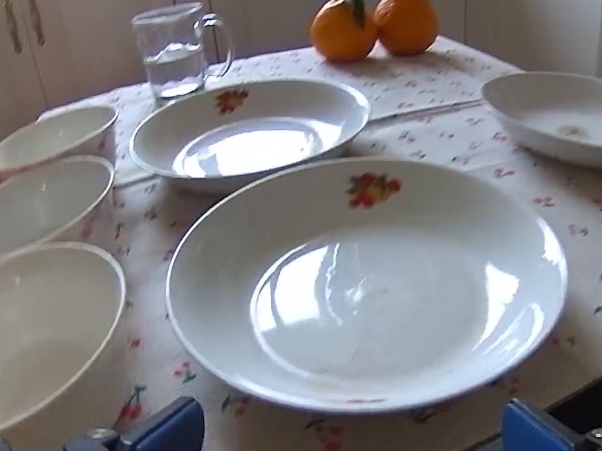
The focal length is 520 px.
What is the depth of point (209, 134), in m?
0.411
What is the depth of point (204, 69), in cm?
51.5
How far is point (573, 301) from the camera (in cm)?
24.4
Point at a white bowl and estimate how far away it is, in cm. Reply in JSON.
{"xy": [19, 356], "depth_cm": 20.5}
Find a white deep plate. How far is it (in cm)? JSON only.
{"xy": [350, 284], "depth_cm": 25.5}
